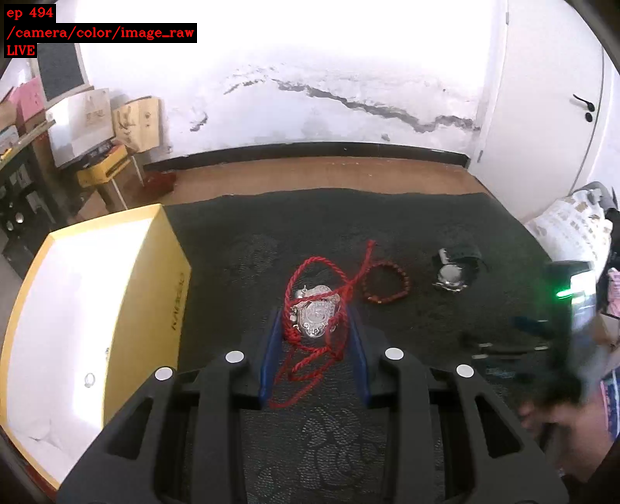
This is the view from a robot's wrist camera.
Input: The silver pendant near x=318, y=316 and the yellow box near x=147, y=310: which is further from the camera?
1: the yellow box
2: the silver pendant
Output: 1
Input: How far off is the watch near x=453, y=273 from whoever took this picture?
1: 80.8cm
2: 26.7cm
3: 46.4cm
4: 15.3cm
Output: 2
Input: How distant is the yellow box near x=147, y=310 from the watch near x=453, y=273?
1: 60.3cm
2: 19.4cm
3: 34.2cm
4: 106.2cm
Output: 3
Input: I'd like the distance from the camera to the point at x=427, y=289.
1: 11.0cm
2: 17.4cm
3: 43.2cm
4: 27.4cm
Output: 4
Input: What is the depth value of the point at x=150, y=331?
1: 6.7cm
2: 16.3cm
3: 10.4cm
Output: 2
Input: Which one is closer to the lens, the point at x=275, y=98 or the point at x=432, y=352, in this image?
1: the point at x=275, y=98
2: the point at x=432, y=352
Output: 2
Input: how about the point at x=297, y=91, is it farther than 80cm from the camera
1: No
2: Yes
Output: 2
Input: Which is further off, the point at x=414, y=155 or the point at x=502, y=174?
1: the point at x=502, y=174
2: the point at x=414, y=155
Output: 2
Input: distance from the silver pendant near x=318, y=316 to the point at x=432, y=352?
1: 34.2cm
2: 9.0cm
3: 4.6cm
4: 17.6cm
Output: 4
